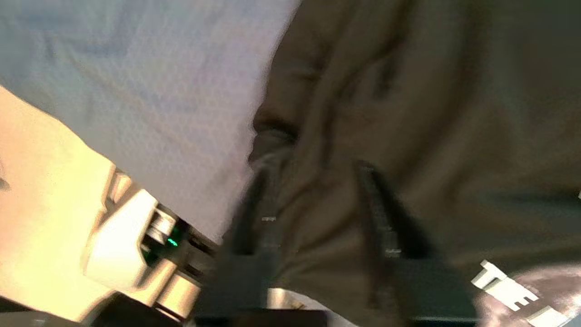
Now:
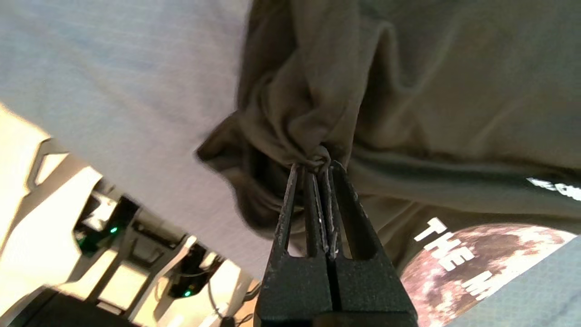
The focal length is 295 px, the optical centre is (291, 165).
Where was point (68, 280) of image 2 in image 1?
[137, 288]
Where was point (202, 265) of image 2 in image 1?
hidden
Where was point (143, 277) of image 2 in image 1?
[197, 287]
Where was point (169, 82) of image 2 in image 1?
[210, 122]
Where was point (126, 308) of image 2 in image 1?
[184, 316]
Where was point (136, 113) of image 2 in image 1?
[184, 148]
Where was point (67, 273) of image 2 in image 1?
[135, 280]
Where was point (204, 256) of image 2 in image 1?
hidden
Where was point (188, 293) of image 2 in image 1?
hidden
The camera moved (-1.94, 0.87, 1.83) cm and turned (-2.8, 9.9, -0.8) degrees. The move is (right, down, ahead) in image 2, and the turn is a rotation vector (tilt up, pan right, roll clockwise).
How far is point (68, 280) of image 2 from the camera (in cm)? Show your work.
Match in image 1: (137, 288)
Lens distortion: small
With the camera's turn undone = (137, 288) rotated by (2.8, -9.9, 0.8) degrees = (67, 282)
Shift in y = 282 - 280 = 2 px, too small to triangulate
Depth by eye ≈ 80.0 cm
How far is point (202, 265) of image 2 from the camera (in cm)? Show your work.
Match in image 1: hidden, so can't triangulate
Depth by eye ≈ 75.8 cm
